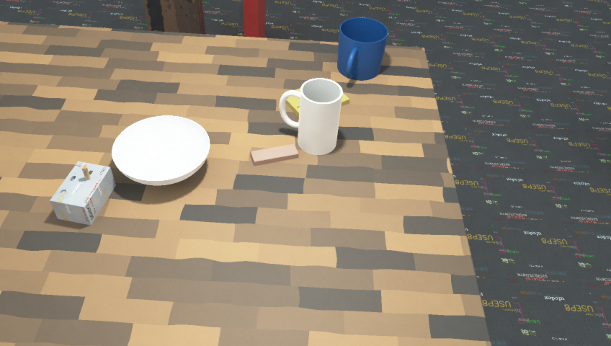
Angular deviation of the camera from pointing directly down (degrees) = 44
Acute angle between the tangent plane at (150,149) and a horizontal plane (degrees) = 32
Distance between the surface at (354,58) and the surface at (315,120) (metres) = 0.231
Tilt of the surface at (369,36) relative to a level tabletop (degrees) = 89
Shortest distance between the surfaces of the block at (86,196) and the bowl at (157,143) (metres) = 0.008
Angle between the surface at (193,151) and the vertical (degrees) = 55
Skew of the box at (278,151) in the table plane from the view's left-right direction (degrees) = 17
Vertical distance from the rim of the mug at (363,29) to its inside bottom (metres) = 0.080
